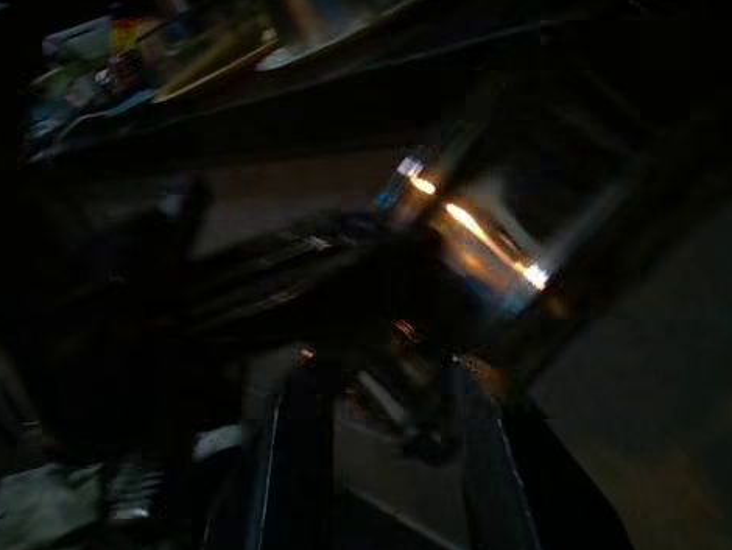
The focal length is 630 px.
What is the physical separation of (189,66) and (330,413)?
0.680 m

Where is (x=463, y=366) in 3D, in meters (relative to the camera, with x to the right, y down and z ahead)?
(0.016, 0.015, 0.102)

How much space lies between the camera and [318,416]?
0.284ft

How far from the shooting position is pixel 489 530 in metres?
0.078

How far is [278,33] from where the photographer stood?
54.6cm

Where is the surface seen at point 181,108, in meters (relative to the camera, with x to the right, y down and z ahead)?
(-0.185, -0.168, 0.627)

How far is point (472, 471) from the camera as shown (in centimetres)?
8.9

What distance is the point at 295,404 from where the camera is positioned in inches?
3.51

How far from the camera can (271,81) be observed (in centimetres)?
50.5

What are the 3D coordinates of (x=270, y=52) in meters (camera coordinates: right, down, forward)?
(-0.094, -0.218, 0.615)

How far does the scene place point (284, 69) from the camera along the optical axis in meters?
0.517

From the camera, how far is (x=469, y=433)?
0.303ft

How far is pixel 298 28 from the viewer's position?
530 mm
